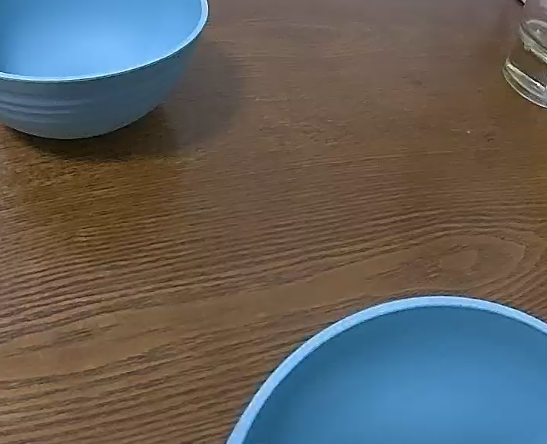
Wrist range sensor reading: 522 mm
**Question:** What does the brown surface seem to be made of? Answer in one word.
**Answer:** Wood

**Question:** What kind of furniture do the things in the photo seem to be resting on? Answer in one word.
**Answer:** Table

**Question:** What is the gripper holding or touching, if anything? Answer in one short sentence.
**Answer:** No gripper is visible in the photo, and nothing is seen being held.

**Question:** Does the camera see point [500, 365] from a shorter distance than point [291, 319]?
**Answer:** yep

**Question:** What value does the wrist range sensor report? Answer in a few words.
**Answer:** 522 mm

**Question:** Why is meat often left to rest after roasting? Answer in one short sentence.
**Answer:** Resting helps the meat keep more of its juices when it is cut.

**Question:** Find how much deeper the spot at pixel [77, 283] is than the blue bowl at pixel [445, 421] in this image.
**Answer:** about 7.2 cm

